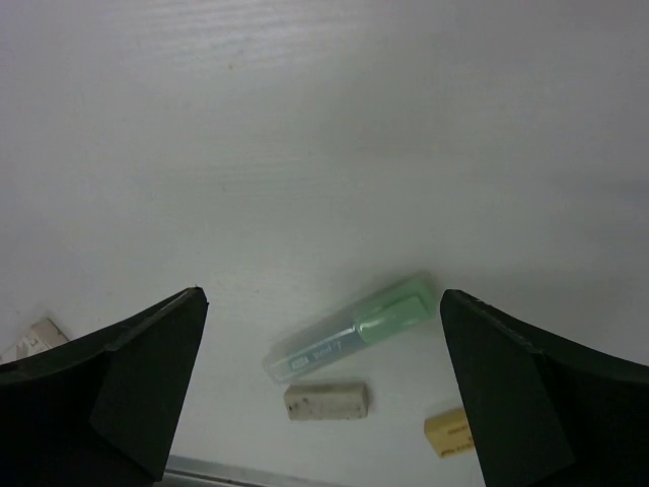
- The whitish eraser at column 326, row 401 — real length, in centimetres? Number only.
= 5.5
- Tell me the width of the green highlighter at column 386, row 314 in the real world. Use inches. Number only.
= 0.9
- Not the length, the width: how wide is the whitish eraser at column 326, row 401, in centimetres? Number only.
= 2.3
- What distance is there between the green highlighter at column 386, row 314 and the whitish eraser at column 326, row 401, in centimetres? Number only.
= 7.7
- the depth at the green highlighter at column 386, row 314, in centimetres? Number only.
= 22.8
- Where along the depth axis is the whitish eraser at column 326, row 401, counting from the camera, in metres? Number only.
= 0.257
